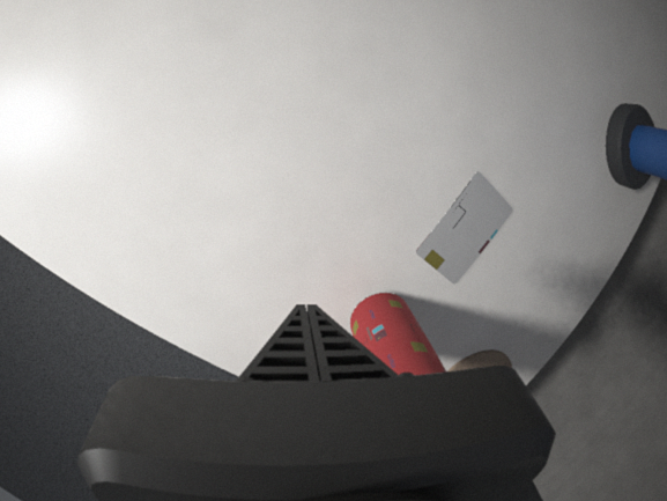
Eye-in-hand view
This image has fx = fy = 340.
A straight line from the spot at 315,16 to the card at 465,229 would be 20.3 centimeters long.
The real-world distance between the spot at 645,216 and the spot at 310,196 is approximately 74.4 centimeters.
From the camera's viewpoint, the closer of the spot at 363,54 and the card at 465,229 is the spot at 363,54.
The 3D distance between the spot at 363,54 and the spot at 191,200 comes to 16.7 centimeters.
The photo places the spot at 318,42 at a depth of 21.2 centimeters.
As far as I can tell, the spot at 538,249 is 29.7 centimeters from the camera.
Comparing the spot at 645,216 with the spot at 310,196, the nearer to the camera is the spot at 310,196.
